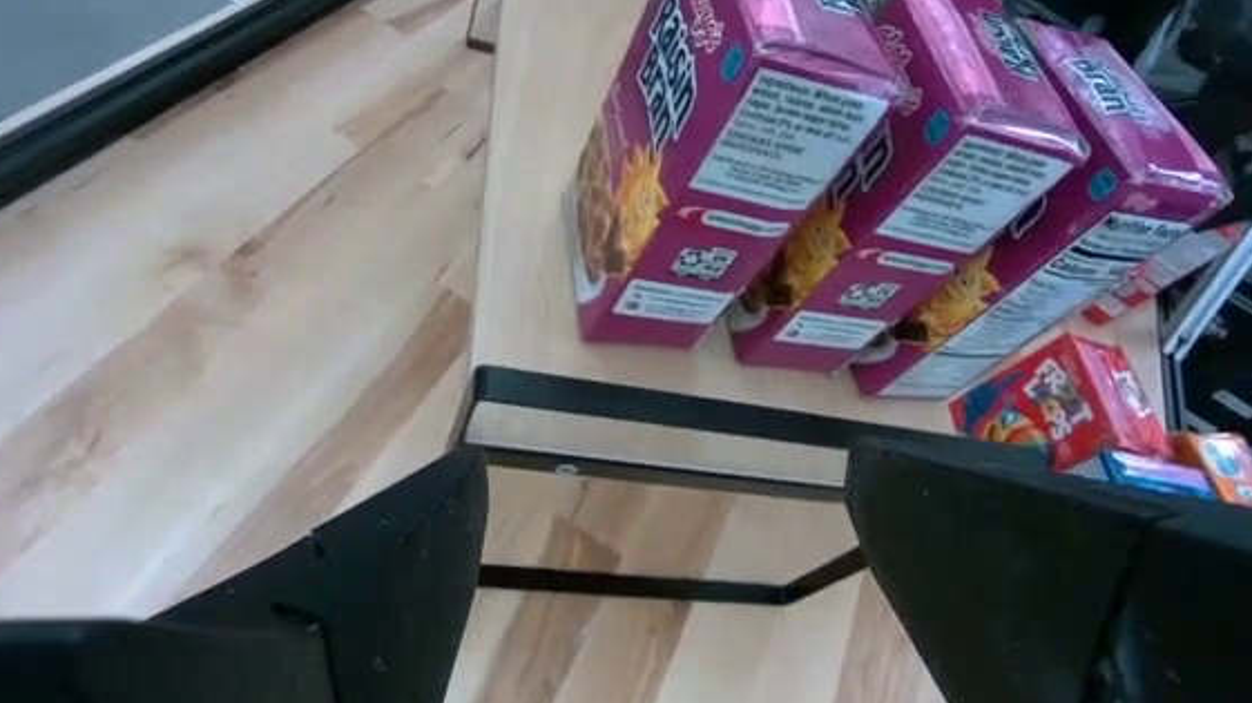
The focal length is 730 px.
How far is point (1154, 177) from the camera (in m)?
0.185
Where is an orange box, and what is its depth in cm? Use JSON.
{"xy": [1208, 451], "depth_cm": 39.4}
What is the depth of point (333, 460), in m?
0.347
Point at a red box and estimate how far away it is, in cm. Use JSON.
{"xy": [1065, 402], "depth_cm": 40.0}
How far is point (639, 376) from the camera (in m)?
0.254
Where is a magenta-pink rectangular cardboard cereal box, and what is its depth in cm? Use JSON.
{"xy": [753, 94], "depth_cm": 16.7}
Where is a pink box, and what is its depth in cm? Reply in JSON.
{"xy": [976, 146], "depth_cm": 18.2}
